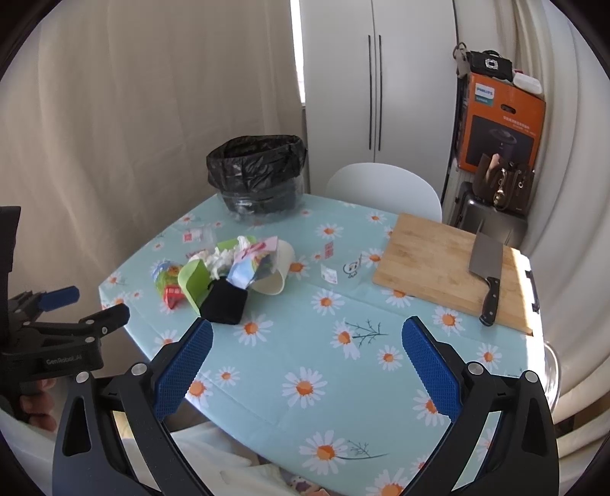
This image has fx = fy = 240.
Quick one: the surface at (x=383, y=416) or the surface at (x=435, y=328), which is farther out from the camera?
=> surface at (x=435, y=328)
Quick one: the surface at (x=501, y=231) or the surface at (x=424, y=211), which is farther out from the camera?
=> surface at (x=501, y=231)
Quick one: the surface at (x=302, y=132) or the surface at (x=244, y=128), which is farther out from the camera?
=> surface at (x=302, y=132)
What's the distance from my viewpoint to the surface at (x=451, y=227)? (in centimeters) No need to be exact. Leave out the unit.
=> 50
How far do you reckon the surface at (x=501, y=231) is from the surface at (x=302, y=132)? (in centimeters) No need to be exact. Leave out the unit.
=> 140
